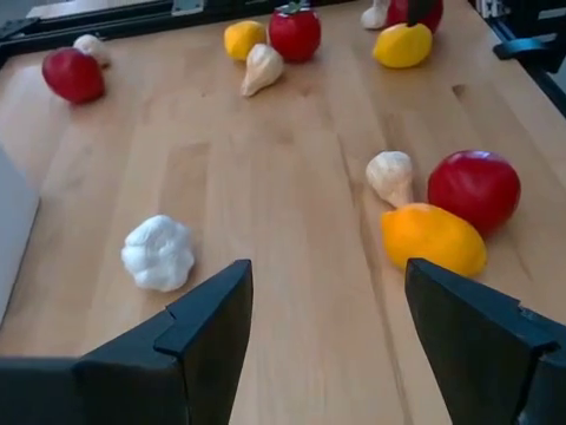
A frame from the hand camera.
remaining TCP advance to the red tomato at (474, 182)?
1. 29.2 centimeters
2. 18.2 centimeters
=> 2
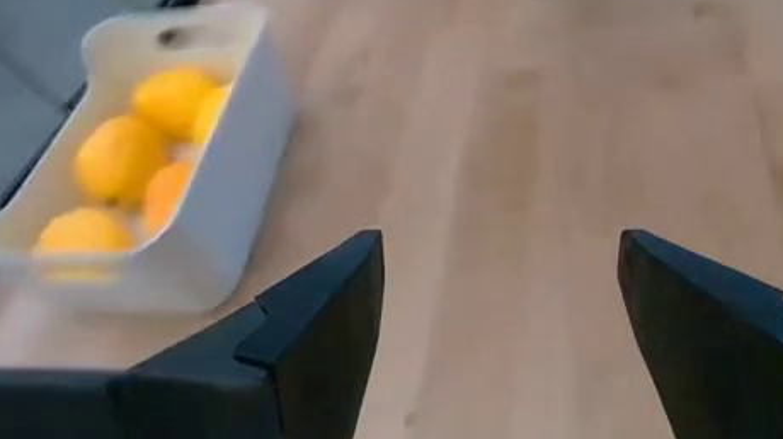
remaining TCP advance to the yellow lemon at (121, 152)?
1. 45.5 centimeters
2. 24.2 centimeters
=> 2
